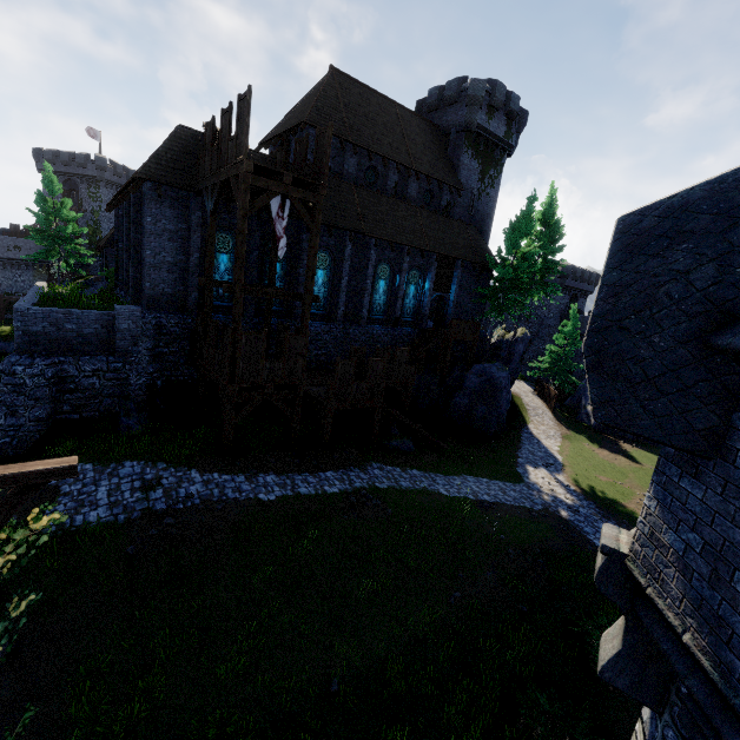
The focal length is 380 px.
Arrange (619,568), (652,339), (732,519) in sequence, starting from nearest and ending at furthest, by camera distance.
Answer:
1. (732,519)
2. (652,339)
3. (619,568)

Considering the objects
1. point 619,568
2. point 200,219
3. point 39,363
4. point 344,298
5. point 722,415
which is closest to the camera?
point 722,415

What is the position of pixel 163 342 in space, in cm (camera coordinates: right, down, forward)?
(-1007, -135, 1839)

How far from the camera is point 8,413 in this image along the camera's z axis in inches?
575

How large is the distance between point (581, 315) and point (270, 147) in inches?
1817

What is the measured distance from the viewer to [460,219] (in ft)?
106

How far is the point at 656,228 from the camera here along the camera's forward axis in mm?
3006

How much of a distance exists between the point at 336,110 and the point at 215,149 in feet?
45.8

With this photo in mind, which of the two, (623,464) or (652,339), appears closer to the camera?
(652,339)

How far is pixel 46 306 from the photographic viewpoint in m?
16.2

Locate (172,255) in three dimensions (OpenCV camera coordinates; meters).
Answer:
(-9.65, -5.63, 18.44)

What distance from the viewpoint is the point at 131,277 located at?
19.2 meters

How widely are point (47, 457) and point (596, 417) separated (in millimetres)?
18064

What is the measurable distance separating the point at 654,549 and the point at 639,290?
221 cm

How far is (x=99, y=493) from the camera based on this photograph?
39.8 ft

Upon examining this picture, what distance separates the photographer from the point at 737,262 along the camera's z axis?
265 centimetres

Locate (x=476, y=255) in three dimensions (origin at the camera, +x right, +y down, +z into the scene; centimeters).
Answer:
(907, -973, 3187)

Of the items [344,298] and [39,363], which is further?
[344,298]

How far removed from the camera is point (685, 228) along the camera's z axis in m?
2.87

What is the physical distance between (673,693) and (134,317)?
1999 cm

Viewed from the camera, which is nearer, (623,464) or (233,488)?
(233,488)

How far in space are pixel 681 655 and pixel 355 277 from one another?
24001 mm

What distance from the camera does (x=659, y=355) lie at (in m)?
3.01
